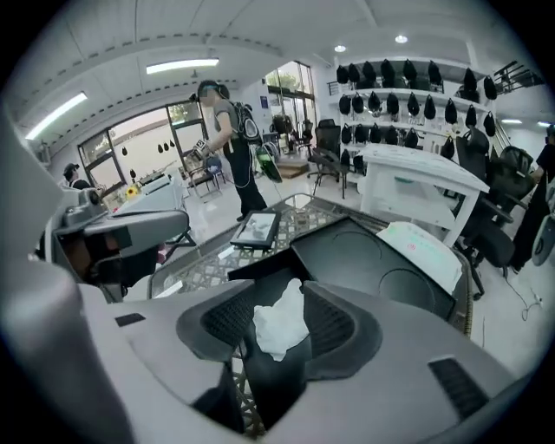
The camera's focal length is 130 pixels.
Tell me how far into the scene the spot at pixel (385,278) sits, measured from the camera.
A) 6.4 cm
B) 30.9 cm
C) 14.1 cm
C
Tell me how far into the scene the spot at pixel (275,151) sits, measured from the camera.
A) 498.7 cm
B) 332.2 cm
B
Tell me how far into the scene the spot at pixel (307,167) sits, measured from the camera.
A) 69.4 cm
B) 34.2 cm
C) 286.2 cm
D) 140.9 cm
C
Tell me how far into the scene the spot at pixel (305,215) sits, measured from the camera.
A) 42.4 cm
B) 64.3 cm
A
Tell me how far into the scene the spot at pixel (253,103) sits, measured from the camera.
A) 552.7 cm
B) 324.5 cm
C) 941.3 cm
B
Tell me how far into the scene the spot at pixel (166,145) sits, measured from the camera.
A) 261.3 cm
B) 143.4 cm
A
